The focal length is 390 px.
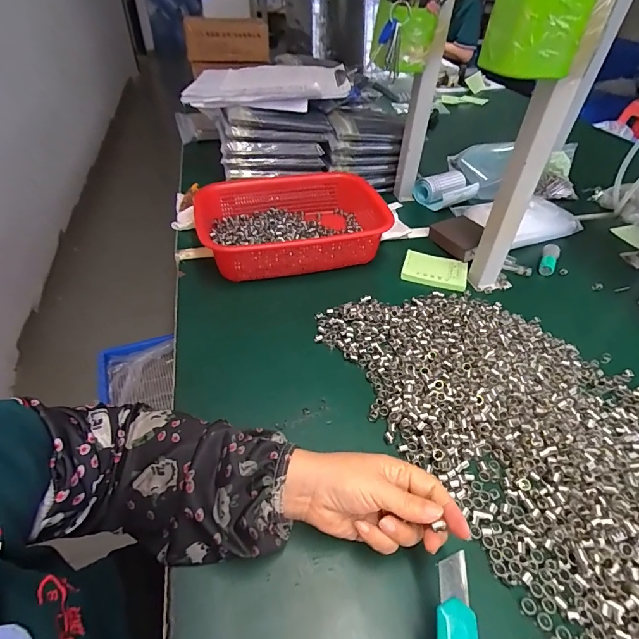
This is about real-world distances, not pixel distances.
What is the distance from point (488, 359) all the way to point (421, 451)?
0.145 metres

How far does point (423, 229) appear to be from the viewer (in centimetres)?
71.0

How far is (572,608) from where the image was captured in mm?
296

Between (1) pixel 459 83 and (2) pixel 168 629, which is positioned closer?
(2) pixel 168 629

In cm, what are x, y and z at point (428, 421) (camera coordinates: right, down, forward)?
(11.2, 10.5, 40.2)

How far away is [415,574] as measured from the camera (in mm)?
315

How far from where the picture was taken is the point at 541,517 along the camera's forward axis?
34.3cm

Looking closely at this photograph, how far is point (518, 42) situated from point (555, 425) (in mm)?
370

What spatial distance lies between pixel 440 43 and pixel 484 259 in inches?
14.12

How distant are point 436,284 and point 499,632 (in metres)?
0.419

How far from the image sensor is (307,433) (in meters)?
0.403

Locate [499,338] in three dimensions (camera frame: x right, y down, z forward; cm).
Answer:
(22.5, 2.3, 48.7)

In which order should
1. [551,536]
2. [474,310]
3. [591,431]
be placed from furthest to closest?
[474,310] > [591,431] > [551,536]

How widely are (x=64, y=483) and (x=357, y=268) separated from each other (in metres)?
0.462

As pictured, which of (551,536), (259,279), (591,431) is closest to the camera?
(551,536)

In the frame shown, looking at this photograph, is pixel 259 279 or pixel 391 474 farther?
pixel 259 279

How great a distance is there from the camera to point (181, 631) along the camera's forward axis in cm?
28.3

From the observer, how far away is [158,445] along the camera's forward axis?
0.320m

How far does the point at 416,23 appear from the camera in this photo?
1.878 feet

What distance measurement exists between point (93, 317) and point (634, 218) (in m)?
2.309

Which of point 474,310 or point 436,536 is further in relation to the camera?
point 474,310

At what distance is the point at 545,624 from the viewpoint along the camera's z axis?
0.948 ft

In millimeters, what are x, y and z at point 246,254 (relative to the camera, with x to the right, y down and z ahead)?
(-99, -88, 529)
